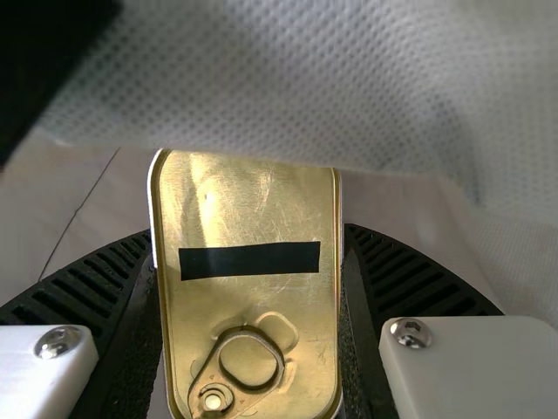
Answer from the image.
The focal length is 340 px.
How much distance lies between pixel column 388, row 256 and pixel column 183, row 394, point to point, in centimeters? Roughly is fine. 7 centimetres
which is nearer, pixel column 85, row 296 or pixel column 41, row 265 Pixel column 85, row 296
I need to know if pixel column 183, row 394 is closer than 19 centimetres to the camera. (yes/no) Yes
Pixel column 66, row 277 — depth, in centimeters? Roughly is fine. 8 centimetres
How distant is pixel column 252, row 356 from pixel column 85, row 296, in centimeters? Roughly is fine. 5 centimetres
